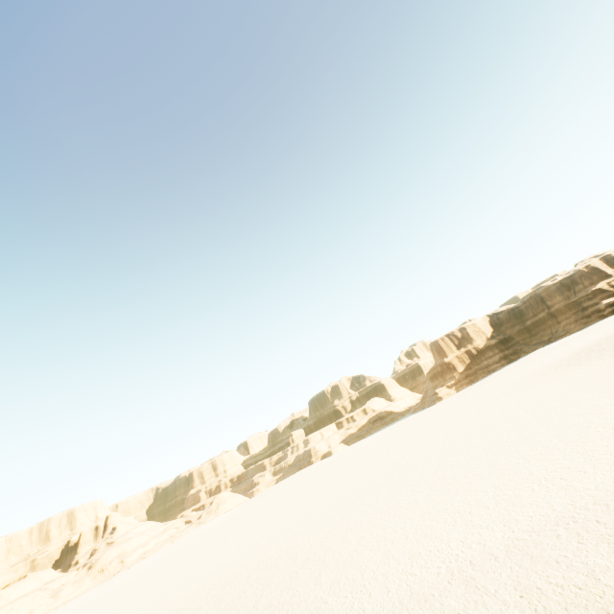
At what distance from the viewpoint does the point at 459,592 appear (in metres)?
8.48

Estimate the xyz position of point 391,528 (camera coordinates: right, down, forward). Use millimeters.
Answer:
(4241, 11047, 15336)

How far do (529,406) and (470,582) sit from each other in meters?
22.2

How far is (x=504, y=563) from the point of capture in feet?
28.5

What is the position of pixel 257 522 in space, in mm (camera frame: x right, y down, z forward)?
(-6448, 28106, 40062)

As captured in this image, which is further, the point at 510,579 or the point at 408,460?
the point at 408,460

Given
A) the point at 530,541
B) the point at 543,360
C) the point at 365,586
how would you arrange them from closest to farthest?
1. the point at 530,541
2. the point at 365,586
3. the point at 543,360

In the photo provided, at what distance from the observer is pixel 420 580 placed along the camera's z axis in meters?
9.89

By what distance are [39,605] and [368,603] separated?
9189cm

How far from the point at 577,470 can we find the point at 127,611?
37620 millimetres

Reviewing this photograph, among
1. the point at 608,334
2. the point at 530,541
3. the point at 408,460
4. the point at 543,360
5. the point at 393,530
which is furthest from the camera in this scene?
the point at 543,360

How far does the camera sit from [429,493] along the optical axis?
17453 mm

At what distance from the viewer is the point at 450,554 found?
10.5 metres

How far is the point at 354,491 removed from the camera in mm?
28125

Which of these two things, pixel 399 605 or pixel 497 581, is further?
pixel 399 605

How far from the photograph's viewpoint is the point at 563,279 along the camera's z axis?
77750 mm

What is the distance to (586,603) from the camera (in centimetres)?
628

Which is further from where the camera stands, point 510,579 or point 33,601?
point 33,601

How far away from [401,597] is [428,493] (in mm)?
9037

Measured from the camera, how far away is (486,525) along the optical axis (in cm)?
1111

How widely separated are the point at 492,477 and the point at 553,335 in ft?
264

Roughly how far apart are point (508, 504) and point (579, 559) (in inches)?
184

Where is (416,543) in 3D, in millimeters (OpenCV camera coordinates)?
(4459, 9599, 12461)
